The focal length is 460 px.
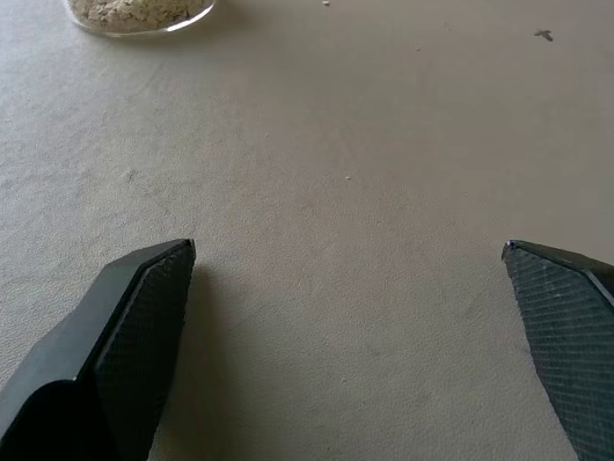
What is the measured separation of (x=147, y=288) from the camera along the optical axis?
0.078m

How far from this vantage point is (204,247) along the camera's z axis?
11.3 centimetres

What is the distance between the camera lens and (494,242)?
116 millimetres

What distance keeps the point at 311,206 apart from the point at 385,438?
0.059m

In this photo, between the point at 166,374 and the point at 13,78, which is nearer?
the point at 166,374

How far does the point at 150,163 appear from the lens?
130 millimetres

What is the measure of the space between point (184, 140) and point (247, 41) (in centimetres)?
6.4

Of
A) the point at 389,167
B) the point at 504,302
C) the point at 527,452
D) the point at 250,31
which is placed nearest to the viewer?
the point at 527,452

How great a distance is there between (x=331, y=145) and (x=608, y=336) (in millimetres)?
89

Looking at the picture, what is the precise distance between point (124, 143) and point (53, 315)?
0.058 meters

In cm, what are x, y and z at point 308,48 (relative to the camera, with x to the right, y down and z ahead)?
(0.1, -7.0, 17.5)

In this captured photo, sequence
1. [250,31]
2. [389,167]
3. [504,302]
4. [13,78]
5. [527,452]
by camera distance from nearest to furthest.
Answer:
[527,452], [504,302], [389,167], [13,78], [250,31]

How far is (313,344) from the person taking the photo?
9.8 centimetres

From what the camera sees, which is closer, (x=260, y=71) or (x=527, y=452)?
(x=527, y=452)

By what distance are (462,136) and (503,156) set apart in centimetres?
1.4

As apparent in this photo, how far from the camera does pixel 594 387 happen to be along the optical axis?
7.2cm

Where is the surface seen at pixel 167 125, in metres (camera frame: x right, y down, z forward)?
(-0.044, -0.033, 0.142)

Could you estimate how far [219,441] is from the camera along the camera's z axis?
8.4 centimetres

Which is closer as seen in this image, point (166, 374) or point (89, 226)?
point (166, 374)

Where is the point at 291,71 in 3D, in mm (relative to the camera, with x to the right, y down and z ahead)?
(-6, -57, 164)

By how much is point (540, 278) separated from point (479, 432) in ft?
0.105

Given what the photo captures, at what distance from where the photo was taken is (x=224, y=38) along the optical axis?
0.179 m

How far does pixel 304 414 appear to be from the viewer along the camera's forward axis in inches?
3.48
